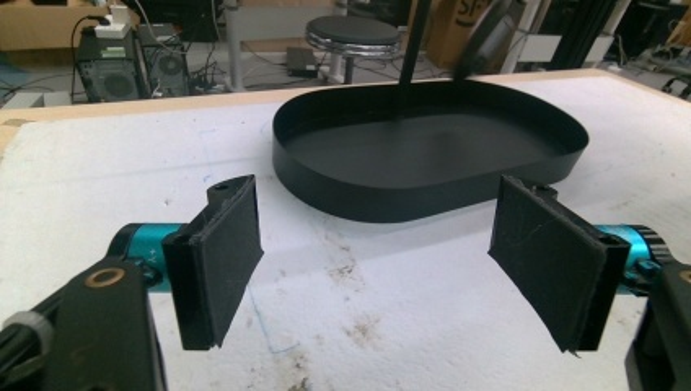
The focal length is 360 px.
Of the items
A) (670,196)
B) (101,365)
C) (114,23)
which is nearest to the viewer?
(101,365)

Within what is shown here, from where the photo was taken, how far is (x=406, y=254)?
221 mm

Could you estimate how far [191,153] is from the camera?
0.280 meters

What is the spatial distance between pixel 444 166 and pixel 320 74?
1976 millimetres

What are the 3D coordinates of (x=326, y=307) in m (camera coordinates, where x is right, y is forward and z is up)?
(-0.010, 0.185, -0.058)

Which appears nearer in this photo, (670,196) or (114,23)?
(670,196)

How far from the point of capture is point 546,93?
0.490 m

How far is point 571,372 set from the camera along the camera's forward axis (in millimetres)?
171

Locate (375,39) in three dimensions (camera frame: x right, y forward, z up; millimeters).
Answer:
(89, 1052, 465)

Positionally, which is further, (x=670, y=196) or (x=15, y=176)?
(x=670, y=196)

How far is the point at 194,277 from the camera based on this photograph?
0.069 m

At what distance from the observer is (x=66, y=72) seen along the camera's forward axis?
1.836 m

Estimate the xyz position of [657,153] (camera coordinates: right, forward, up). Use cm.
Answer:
(33.7, 37.9, 4.5)

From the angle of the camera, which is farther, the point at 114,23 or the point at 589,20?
the point at 114,23

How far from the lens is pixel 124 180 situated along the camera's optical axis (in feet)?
0.808

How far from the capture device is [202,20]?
2.173 m

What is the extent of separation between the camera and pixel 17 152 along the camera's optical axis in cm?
25.8

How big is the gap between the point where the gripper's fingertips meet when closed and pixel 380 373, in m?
0.088

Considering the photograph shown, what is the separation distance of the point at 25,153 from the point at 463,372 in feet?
1.065

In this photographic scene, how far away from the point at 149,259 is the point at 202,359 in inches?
4.05

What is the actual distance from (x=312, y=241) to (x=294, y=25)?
70.09 inches

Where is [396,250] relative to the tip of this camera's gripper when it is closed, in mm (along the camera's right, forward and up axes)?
(23, 110, -27)

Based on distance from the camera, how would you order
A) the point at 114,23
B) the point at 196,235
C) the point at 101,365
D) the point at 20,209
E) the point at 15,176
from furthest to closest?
the point at 114,23, the point at 15,176, the point at 20,209, the point at 196,235, the point at 101,365

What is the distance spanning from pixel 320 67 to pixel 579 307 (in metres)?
2.226

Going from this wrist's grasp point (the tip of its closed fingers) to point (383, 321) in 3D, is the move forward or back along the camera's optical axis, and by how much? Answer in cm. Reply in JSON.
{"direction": "forward", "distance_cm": 6.9}

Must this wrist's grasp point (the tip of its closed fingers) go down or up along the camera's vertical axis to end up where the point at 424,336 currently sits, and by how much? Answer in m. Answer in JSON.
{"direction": "down", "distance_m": 0.064}

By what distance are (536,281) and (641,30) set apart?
4396 millimetres
